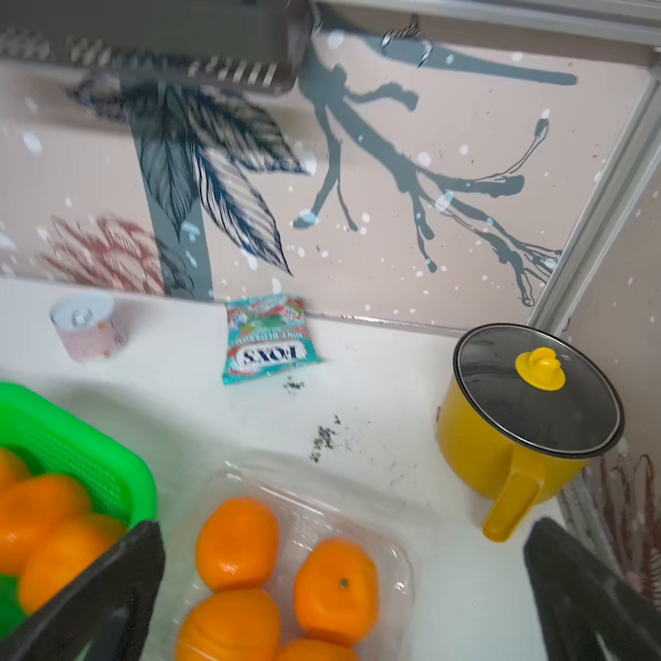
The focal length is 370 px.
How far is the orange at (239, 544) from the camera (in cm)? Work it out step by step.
True size ≈ 7.0 cm
Edges: (196, 544), (278, 544)
Apparent size = 278 − 196 = 82 px
Distance = focal length × true size / apparent size = 370 × 7.0 / 82 = 31.6 cm
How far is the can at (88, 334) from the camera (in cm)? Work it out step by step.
True size ≈ 8.5 cm
Edges: (78, 295), (95, 357)
Apparent size = √((95 − 78)² + (357 − 295)²) = 64 px
Distance = focal length × true size / apparent size = 370 × 8.5 / 64 = 49.1 cm
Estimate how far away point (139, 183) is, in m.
0.560
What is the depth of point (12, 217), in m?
0.603
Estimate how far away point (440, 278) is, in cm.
61.4
